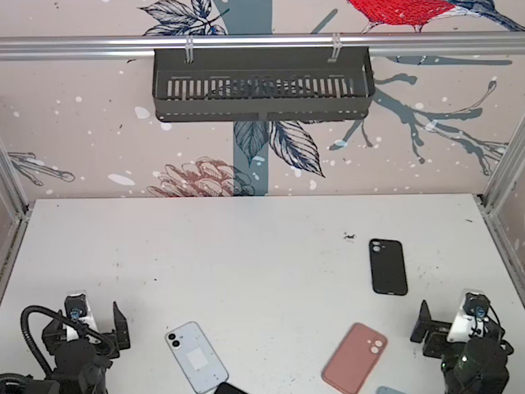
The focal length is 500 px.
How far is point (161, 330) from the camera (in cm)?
100.0
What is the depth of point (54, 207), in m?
1.247
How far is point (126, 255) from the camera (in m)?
1.115
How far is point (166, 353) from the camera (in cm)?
97.8
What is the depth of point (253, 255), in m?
1.126
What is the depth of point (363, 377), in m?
0.937
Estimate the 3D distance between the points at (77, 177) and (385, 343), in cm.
81.4
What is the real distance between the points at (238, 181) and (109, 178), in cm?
32.0
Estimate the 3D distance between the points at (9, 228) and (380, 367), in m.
0.943
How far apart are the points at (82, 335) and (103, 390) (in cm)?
9.1
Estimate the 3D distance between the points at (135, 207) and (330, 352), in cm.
60.3
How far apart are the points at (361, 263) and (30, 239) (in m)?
0.778
